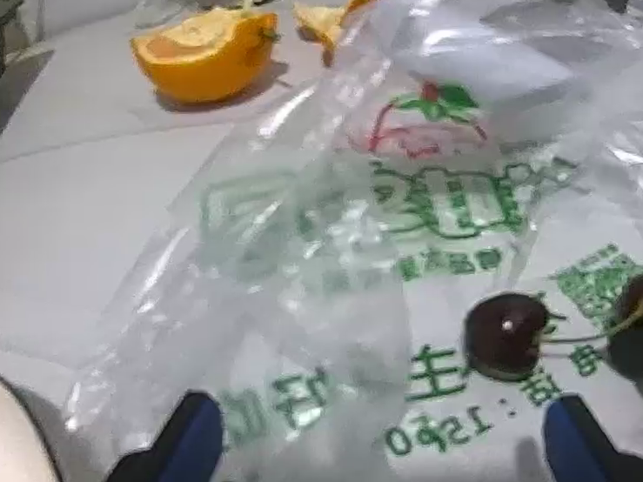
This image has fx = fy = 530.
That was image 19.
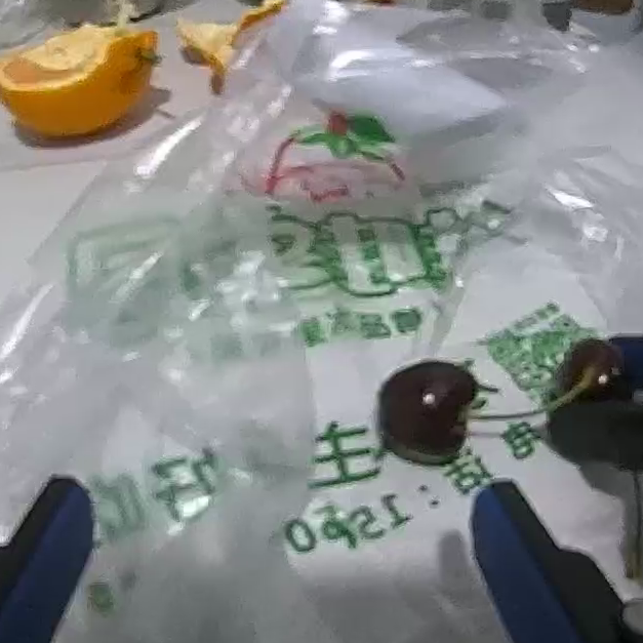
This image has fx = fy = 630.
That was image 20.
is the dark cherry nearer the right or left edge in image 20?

right

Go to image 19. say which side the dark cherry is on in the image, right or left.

right

